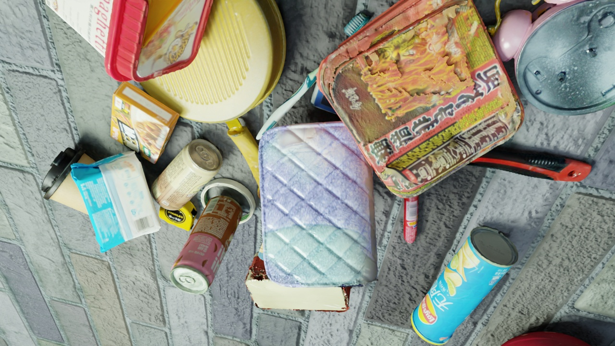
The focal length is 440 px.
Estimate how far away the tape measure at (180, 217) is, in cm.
71.8
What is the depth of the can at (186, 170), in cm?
64.6
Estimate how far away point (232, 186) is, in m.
0.69
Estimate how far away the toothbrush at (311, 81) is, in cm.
50.7
